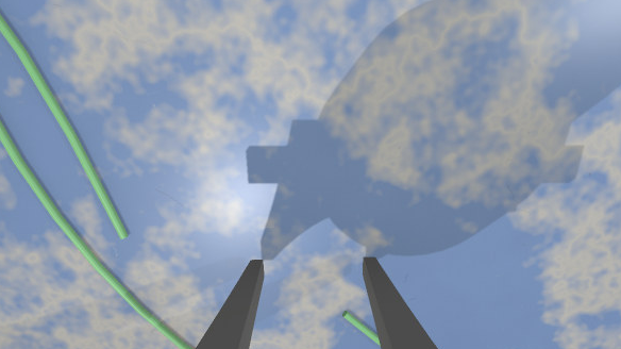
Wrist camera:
Which lies at a shorter distance from the camera: the spot at pixel <220, 261> or the spot at pixel <87, 22>? Answer in JSON.
Answer:
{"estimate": "spot at pixel <87, 22>"}
Give me the range from the camera to the spot at pixel <423, 112>. (in millimetres) Answer in JSON.
Answer:
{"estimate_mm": 121}
Give the depth of the spot at pixel <40, 101> relative to the camera. (in millimetres) Answer in JSON.
Answer:
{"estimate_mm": 124}
If you measured straight from the spot at pixel <424, 17> to the spot at pixel <423, 112> with a ruler, what would you get? (in millimetres) Answer in JSON.
Answer:
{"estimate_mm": 35}
How much distance lies between the spot at pixel <118, 130> and the spot at pixel <87, 22>, point to point? (in millimetres) Answer in JSON.
Answer:
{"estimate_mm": 41}
what is distance of the spot at pixel <515, 119> to the camera
(in millimetres) Answer in JSON.
Answer:
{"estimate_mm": 121}
How much distance separates the camera from the spot at pixel <118, 130>? (in millimetres) Answer in JSON.
Answer:
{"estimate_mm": 127}
